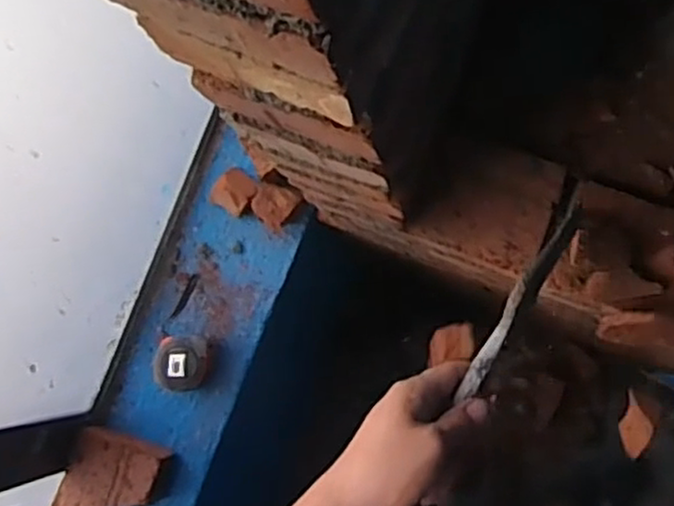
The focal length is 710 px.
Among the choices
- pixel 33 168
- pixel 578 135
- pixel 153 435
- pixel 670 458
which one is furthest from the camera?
pixel 670 458

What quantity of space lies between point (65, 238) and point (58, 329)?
104 mm

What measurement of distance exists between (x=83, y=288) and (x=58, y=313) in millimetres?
40

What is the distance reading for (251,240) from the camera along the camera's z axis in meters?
0.868

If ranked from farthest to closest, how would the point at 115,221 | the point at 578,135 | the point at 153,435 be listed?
the point at 153,435, the point at 115,221, the point at 578,135

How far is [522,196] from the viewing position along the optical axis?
2.072 ft

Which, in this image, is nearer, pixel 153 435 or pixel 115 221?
pixel 115 221

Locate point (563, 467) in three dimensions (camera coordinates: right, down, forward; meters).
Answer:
(0.437, 0.414, 1.350)

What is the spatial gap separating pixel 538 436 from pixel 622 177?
0.836 m

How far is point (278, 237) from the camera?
86.6 cm

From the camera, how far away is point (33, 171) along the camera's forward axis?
0.598 metres

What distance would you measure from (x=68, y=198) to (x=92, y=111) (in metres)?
0.082

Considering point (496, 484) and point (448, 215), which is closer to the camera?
point (448, 215)

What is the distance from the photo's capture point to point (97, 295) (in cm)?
77.1

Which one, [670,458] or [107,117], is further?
[670,458]

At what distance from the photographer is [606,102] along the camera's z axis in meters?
0.659

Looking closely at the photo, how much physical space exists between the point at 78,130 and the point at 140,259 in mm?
224

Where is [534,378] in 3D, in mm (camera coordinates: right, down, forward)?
(387, 246, 1374)

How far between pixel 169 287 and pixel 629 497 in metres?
0.947

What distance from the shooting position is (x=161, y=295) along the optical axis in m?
0.876

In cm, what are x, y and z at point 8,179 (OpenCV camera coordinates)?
(-25.7, -5.7, 57.1)

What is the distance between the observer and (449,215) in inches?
25.24

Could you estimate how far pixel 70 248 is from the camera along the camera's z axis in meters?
0.691
